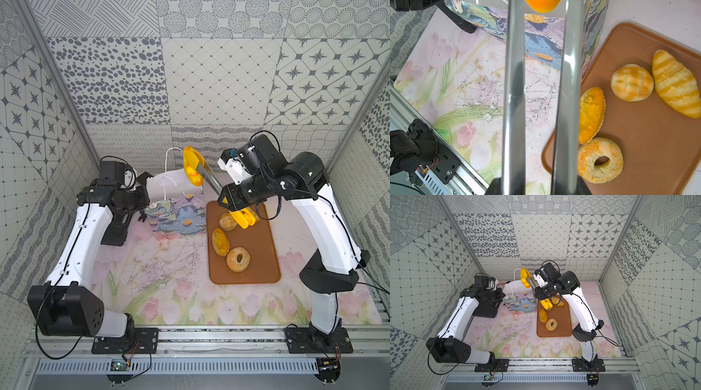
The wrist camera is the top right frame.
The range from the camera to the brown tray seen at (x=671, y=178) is 40.6 cm.
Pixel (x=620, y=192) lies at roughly 42.2 cm from the camera.
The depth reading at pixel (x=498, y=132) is 49.1 cm.
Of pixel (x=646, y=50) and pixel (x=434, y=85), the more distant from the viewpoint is pixel (x=434, y=85).
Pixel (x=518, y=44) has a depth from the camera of 6.9 cm.
